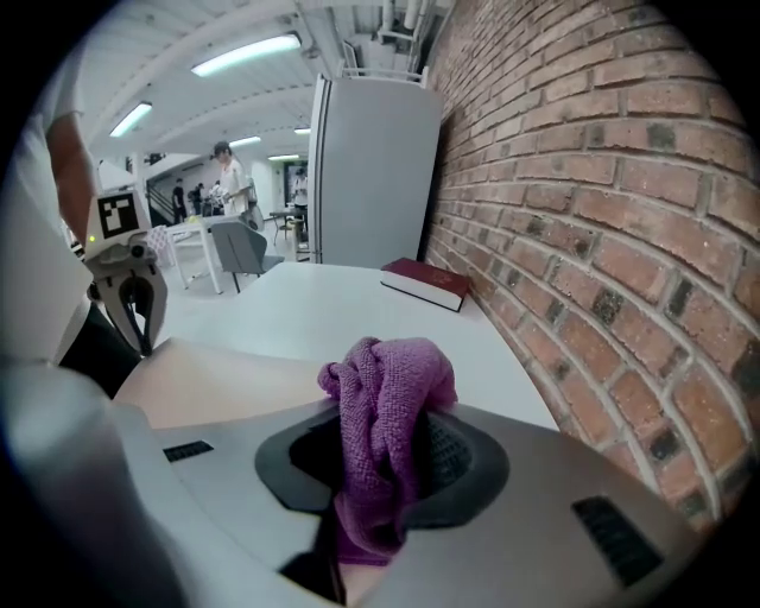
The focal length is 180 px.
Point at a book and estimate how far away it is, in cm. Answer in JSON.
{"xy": [444, 287], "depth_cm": 41.4}
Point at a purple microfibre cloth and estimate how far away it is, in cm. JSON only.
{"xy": [384, 382], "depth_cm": 8.1}
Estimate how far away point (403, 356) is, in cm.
9.3
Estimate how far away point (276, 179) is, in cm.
373.0
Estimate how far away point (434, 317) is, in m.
0.38
